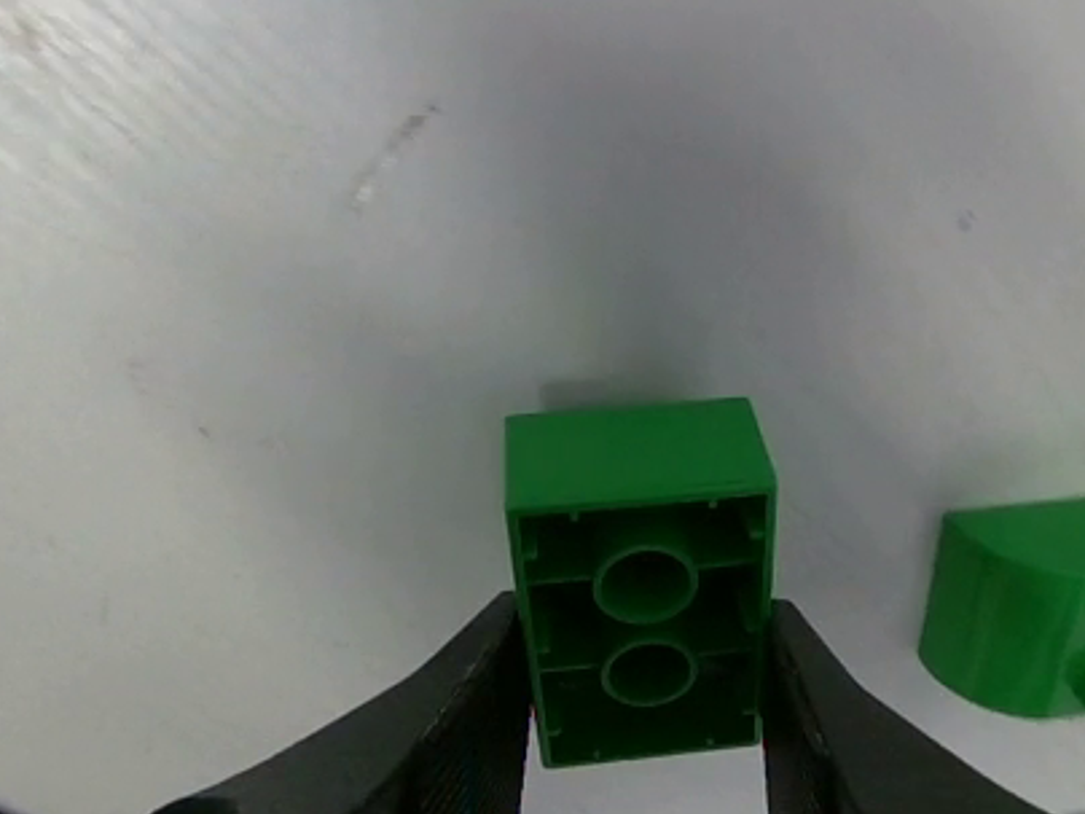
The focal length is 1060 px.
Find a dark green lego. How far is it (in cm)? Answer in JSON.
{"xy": [643, 506], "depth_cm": 11.8}
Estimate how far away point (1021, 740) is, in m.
0.20
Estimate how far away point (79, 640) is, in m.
0.15
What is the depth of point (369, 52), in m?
0.11
